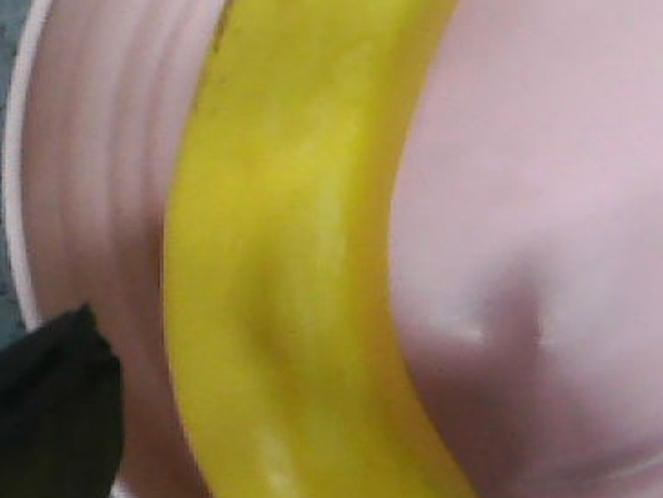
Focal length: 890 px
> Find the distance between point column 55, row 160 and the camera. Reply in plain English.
The camera is 0.171 metres from point column 55, row 160.
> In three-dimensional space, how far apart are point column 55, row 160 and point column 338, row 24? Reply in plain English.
Approximately 0.060 metres.
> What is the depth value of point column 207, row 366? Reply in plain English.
Approximately 0.153 metres.
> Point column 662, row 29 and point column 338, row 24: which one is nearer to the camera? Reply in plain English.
point column 338, row 24
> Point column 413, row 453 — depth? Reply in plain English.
I'd say 0.153 metres.
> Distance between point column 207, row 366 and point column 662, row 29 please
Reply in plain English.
About 0.124 metres.
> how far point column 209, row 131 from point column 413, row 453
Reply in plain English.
Just about 0.064 metres.
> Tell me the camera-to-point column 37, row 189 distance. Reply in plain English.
About 0.169 metres.
